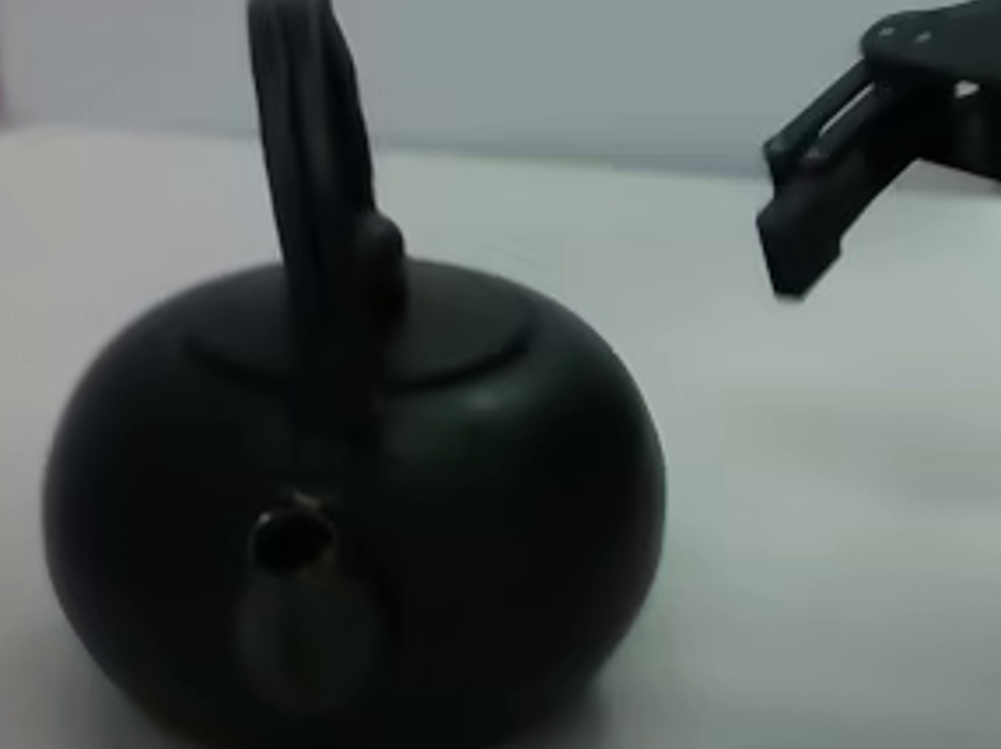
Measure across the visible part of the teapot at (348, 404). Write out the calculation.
Physical size ≈ 11.6 cm
Edges: (145, 313), (662, 545)
Size in the image = sqrt((662 - 145)^2 + (545 - 313)^2) = 567 px
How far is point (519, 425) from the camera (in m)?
0.408
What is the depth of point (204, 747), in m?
0.450
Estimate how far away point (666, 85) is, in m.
0.815
